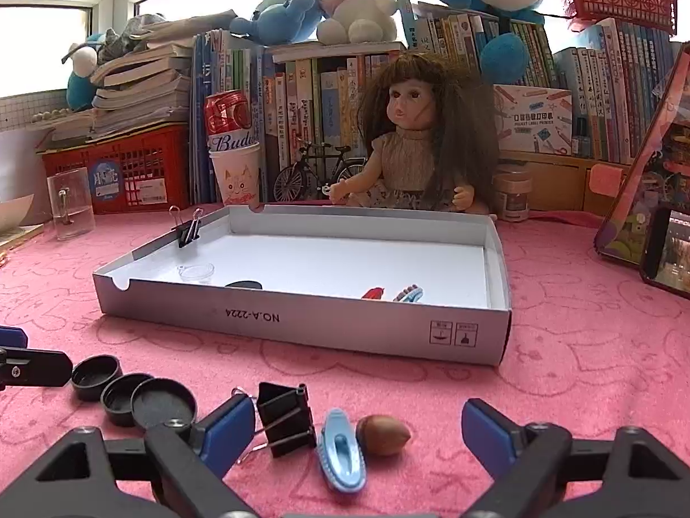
Judging by the image, how wide do you think the blue hair clip at (341, 455) is?
=> 1.8 centimetres
How far off is the black binder clip at (284, 418) from the blue hair clip at (341, 455)?
=> 2.9 centimetres
distance camera the black binder clip at (284, 418)
=> 17.0 centimetres
